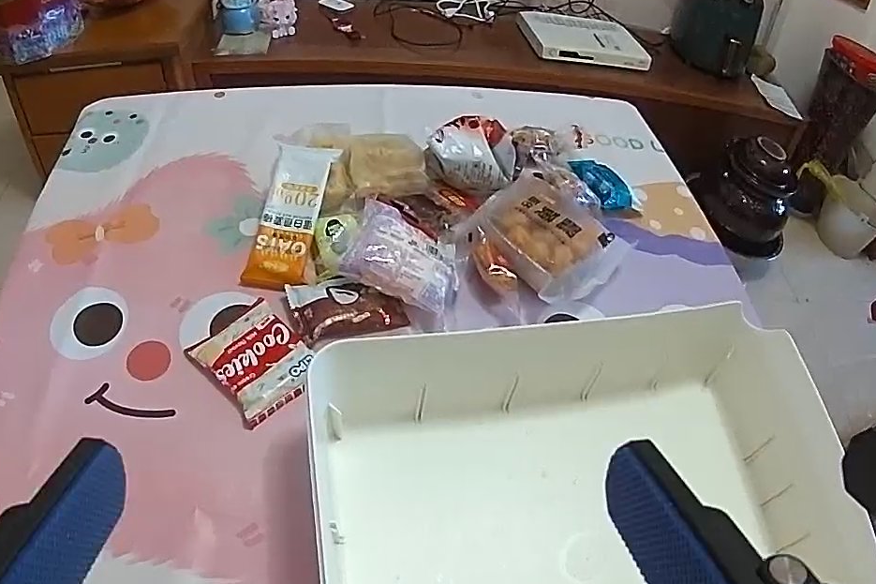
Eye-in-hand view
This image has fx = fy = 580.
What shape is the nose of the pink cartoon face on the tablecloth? The nose is round.
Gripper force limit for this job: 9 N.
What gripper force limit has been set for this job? The gripper force limit is 9 N.
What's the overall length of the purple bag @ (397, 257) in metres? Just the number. 0.088
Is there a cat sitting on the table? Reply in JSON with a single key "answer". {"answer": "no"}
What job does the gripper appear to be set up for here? Packing snacks into a bin
